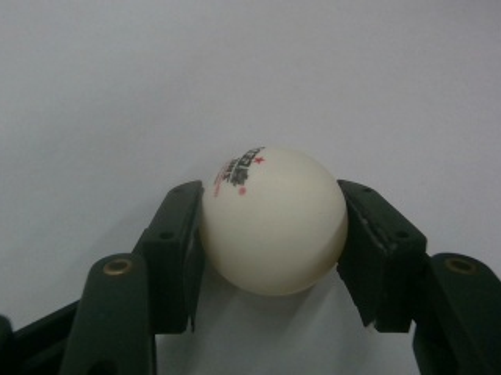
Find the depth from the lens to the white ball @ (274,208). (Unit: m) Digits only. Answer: 0.066
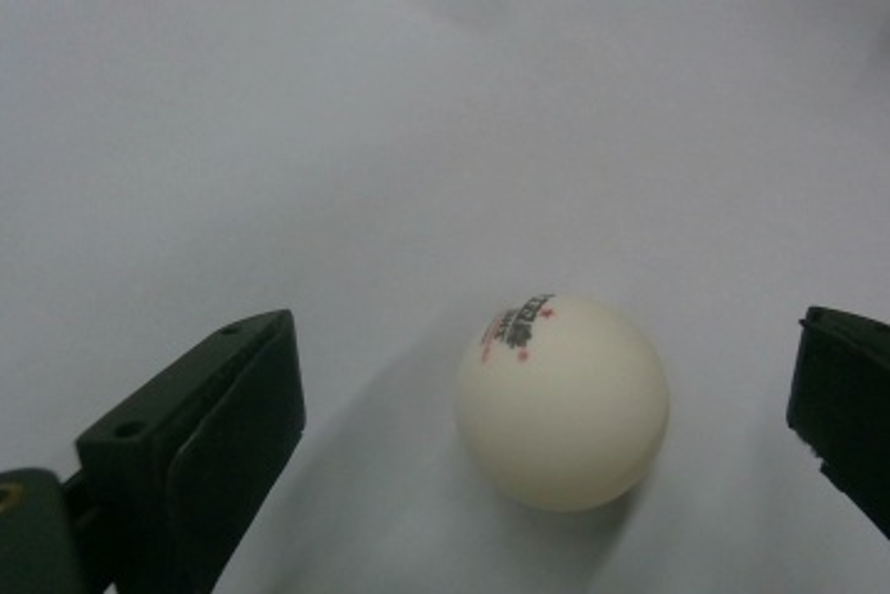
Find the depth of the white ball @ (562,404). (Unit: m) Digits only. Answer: 0.087
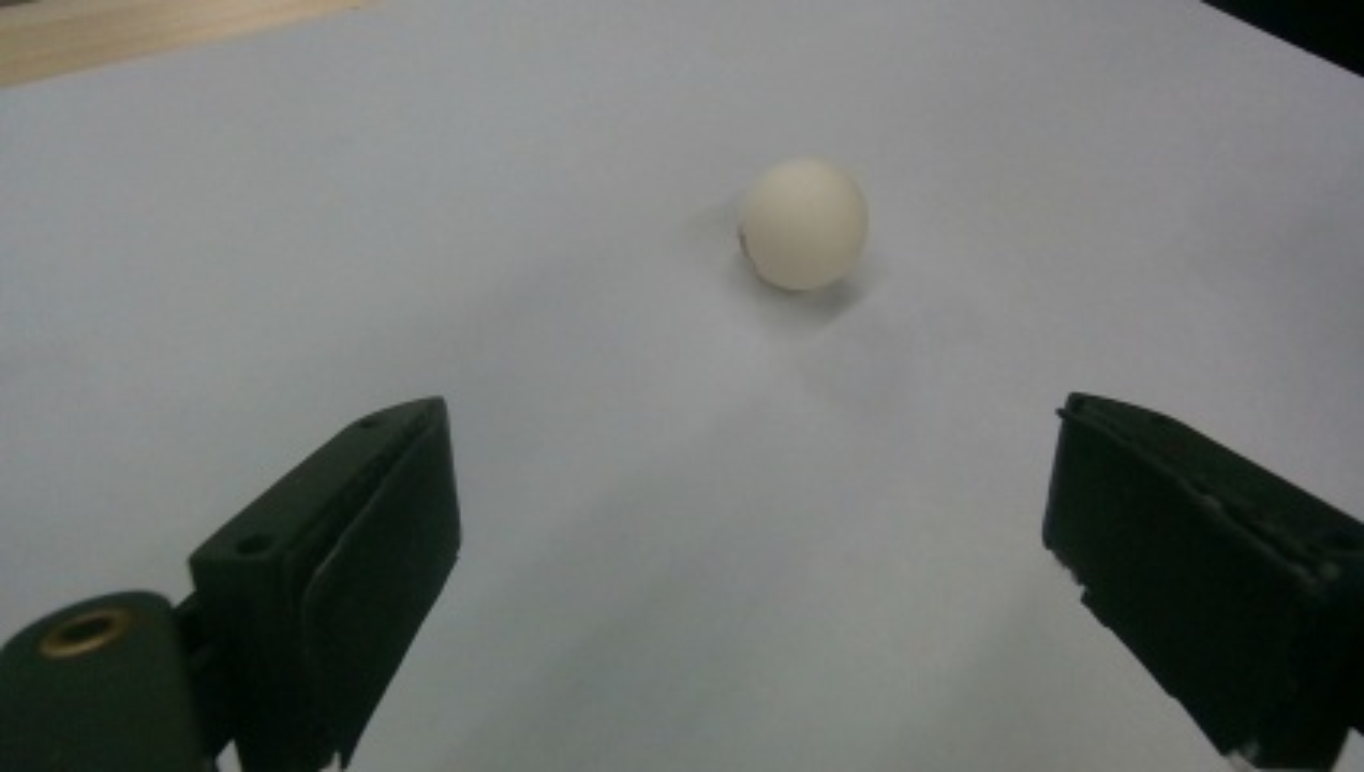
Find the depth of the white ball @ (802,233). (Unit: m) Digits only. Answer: 0.204
